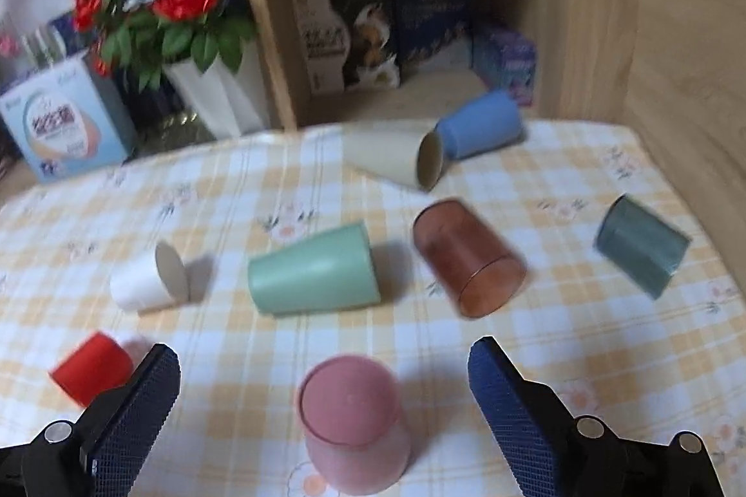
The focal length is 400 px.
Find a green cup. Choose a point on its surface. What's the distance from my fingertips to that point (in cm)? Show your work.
Where the fingertips would meet: at (323, 353), depth ≈ 12.9 cm
Green cup: at (325, 271), depth ≈ 31.8 cm
Forward = object depth - fingertip depth = 31.8 - 12.9 = 18.9 cm
Right of the fingertips ≈ 0.3 cm
Down from the fingertips ≈ -1.5 cm
Straight-line distance = √(forward² + right² + down²) = √(18.9² + 0.3² + (-1.5)²) = 19.0 cm
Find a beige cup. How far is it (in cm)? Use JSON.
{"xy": [399, 152], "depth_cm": 42.2}
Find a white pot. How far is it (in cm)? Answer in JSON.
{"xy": [231, 105], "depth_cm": 55.6}
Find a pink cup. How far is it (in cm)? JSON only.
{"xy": [350, 402], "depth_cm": 18.9}
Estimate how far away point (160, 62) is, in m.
0.461
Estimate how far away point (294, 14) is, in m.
0.619
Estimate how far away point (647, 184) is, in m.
0.398
